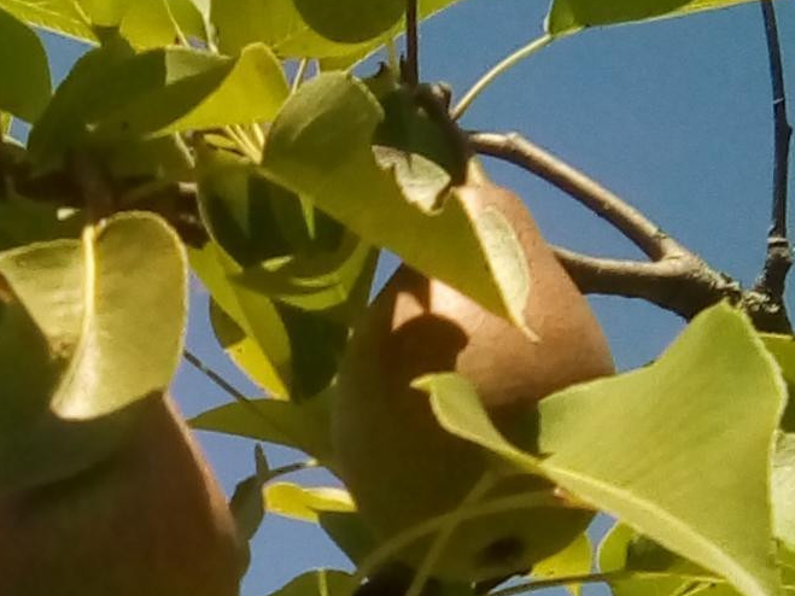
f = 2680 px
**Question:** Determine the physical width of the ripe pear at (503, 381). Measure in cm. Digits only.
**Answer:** 4.9

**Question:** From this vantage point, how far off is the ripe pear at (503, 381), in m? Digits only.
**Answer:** 0.471

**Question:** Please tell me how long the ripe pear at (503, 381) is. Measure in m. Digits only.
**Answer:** 0.070

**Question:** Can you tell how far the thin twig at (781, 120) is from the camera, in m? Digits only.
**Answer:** 0.652

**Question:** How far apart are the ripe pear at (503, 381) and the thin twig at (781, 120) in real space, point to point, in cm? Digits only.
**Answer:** 21.4

